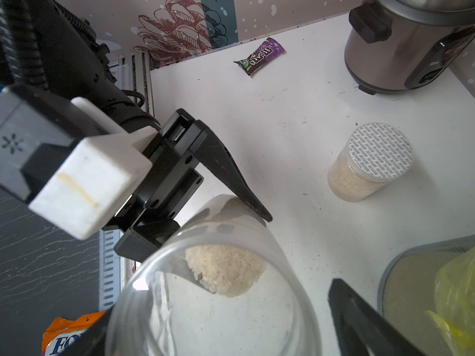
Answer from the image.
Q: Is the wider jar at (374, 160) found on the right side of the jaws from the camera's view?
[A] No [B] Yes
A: B
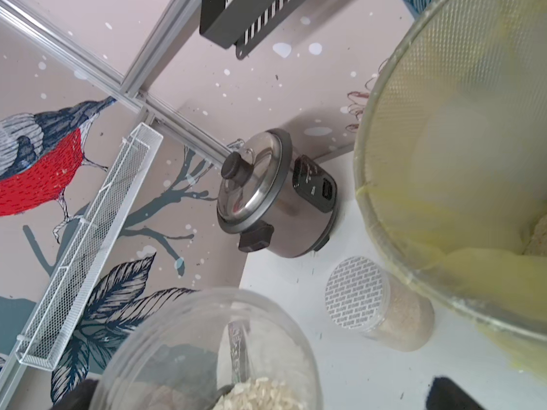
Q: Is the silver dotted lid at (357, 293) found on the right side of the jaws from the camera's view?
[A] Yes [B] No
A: A
